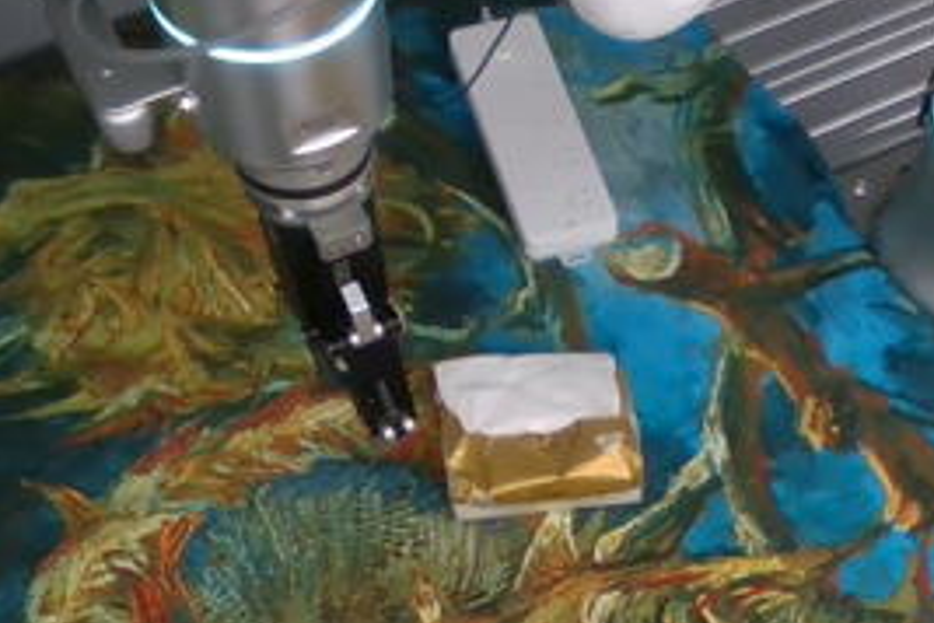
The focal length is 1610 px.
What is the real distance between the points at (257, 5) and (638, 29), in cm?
15.4
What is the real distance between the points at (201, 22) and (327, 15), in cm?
5.1
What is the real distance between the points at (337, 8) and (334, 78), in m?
0.036
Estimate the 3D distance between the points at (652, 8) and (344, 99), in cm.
15.6
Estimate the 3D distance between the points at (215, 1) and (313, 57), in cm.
5.5
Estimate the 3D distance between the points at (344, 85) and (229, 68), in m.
0.050
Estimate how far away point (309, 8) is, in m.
0.664
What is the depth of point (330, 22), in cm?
67.7
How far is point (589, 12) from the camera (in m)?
0.643
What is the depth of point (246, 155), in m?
0.736
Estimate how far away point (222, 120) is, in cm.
71.9
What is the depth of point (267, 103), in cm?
70.3
